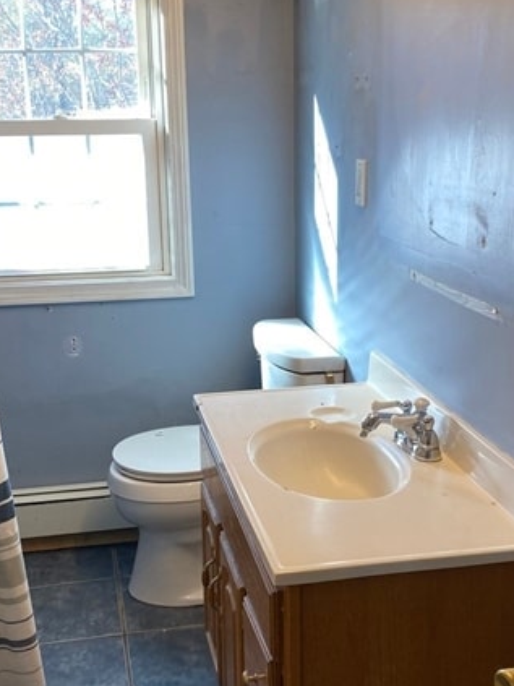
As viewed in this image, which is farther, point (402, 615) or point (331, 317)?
point (331, 317)

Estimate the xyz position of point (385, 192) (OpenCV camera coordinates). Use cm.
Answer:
(31, -36, 226)

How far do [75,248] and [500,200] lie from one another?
72.6 inches

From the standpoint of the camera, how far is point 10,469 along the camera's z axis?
3.24m

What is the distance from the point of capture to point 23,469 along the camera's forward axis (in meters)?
3.26

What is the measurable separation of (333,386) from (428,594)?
906 millimetres

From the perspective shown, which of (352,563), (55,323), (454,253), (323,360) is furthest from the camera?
(55,323)

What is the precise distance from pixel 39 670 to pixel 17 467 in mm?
1218

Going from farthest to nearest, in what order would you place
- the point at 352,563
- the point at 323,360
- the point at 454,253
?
the point at 323,360 → the point at 454,253 → the point at 352,563

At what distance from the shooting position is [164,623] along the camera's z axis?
9.19ft

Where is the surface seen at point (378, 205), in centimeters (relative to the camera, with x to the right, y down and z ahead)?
(30, -34, 232)

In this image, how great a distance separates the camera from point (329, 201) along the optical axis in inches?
109

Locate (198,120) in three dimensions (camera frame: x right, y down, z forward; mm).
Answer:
(-190, -722, 3088)

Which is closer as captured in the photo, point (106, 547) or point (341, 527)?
point (341, 527)

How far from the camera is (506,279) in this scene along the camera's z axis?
5.47 ft

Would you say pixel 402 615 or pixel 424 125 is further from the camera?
pixel 424 125

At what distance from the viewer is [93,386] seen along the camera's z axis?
324cm

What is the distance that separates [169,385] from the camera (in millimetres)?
3289

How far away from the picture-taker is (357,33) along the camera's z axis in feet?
7.93

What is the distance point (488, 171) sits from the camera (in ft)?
5.60

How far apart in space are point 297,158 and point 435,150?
1.23 m

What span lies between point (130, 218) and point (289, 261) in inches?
22.1

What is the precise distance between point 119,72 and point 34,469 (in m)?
1.37
